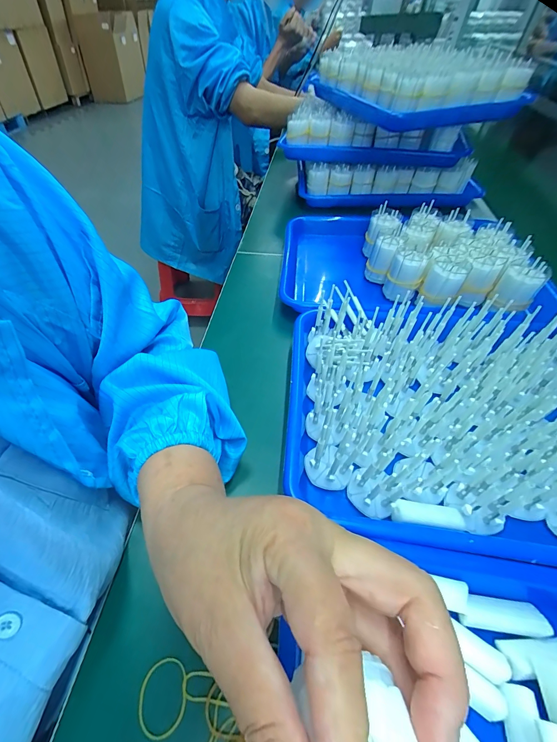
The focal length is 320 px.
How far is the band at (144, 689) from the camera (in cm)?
19.3
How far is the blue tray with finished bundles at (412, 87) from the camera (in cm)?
56.5
